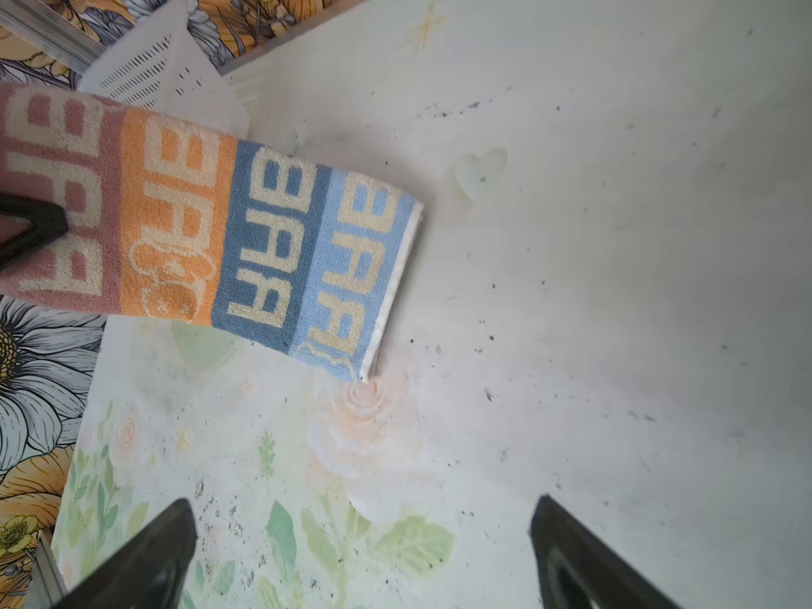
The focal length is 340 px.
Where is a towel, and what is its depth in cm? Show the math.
Location: (244, 239)
Opposite edges: (154, 317), (201, 127)
Size in the image = √((201 − 154)² + (317 − 127)²) = 196 px
Real size ≈ 12.4 cm
Distance = focal length × real size ÷ size in the image = 340 × 12.4 ÷ 196 = 21.5 cm
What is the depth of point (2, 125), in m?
0.18
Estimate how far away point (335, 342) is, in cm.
24.0
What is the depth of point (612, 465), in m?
0.16
